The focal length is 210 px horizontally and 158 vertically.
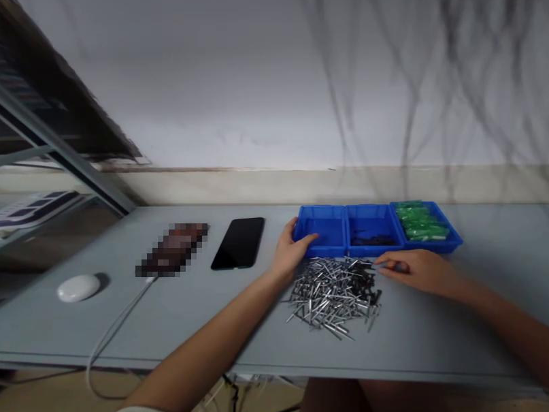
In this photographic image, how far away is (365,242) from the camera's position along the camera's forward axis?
0.382m

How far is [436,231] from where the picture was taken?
30.1cm

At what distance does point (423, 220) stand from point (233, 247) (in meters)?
0.379

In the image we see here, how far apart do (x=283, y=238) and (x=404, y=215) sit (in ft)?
0.799

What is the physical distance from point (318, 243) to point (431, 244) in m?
0.203

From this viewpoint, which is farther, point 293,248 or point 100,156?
point 100,156

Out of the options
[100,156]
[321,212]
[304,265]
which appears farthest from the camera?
[100,156]

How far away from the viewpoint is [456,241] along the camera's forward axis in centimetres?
29.6

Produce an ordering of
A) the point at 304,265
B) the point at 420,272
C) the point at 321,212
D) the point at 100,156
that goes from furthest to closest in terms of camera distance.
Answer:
1. the point at 100,156
2. the point at 321,212
3. the point at 304,265
4. the point at 420,272

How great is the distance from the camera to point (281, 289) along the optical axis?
1.073 feet

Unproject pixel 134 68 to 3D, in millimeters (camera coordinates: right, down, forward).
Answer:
(-247, -332, 441)

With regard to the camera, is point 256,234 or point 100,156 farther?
point 100,156

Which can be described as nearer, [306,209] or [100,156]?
[306,209]

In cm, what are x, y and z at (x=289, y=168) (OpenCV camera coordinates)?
(3.5, -11.4, 48.2)

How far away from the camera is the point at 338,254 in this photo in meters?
0.355

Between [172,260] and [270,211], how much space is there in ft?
0.773

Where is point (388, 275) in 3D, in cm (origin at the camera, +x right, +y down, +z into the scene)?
(16.9, 13.9, 28.8)

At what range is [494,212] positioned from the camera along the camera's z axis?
15.05 inches

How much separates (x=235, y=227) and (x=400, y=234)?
13.65 inches

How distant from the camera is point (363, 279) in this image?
328 millimetres

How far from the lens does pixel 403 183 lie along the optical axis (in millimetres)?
417

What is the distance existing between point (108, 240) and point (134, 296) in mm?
248

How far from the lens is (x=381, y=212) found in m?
0.427
